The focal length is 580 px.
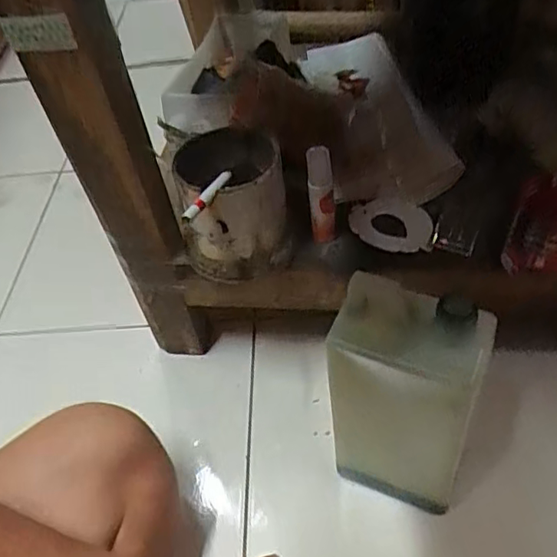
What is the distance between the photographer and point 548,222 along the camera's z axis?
0.44 metres

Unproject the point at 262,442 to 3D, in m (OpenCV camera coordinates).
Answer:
(-0.015, 0.154, 0.542)

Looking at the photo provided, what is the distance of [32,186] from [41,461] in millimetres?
571

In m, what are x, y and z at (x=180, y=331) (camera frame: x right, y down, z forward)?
(-0.098, 0.053, 0.577)

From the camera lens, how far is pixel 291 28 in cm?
77.8

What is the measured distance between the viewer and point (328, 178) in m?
0.46

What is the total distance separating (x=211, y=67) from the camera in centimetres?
72.1

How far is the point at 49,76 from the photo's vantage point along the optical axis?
396mm

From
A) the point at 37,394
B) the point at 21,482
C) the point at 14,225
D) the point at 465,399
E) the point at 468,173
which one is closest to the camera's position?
the point at 465,399

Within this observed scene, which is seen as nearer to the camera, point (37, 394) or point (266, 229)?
point (266, 229)

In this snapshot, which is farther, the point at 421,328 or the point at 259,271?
the point at 259,271

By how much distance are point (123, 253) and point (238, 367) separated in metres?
0.16

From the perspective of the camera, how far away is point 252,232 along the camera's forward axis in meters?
0.44

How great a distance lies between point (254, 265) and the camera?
18.08 inches

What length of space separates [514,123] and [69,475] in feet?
1.62

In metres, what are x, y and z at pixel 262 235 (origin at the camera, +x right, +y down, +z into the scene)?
(-0.012, -0.033, 0.449)

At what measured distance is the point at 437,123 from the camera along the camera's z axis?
20.83 inches

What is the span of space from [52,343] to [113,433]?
288 mm

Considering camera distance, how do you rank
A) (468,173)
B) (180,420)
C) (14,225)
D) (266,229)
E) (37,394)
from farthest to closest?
1. (14,225)
2. (37,394)
3. (180,420)
4. (468,173)
5. (266,229)

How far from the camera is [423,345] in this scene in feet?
1.12

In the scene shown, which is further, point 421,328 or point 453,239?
point 453,239

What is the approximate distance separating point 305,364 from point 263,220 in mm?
178

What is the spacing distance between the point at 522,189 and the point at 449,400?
0.756ft
